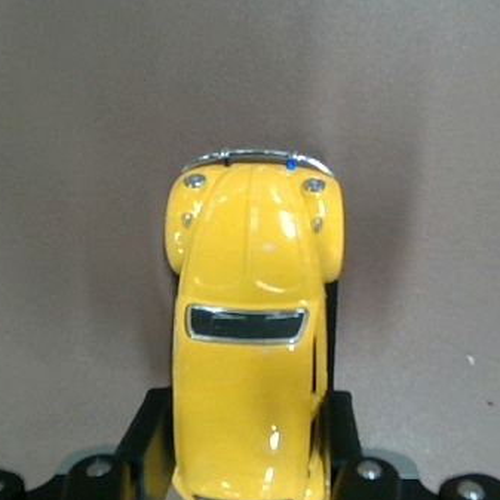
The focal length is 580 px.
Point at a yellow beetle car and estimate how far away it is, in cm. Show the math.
Location: (254, 215)
Endpoints: (174, 342), (328, 342)
Size in pixels = 328 - 174 = 154 px
Physical size ≈ 3.7 cm
Distance = focal length · physical size / size in pixels = 580 · 3.7 / 154 = 13.9 cm
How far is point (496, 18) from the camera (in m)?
0.158
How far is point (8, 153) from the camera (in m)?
0.161
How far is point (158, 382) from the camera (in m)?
0.170
